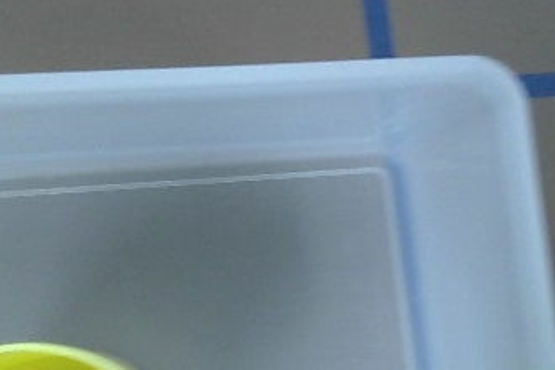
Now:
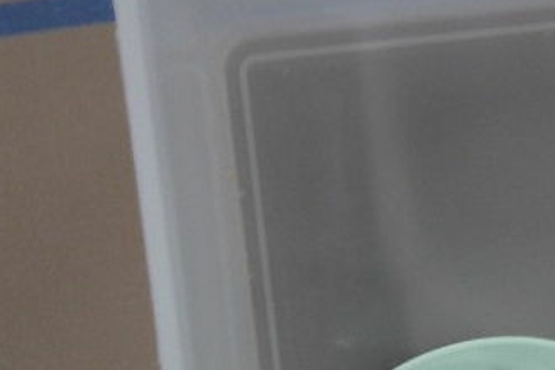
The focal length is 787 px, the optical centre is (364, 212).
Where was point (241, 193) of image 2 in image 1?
out of view
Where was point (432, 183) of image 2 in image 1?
out of view
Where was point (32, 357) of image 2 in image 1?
out of view
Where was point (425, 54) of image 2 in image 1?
out of view
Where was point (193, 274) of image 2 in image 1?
out of view
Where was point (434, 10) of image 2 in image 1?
out of view
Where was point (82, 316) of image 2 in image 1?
out of view
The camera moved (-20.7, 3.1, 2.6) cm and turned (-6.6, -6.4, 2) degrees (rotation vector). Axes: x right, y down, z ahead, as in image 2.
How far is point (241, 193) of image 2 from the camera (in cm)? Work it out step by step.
In image 1: out of view, so can't triangulate
Depth by eye ≈ 25.4 cm
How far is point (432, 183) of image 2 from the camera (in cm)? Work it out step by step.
In image 1: out of view, so can't triangulate
Depth by eye ≈ 25.9 cm
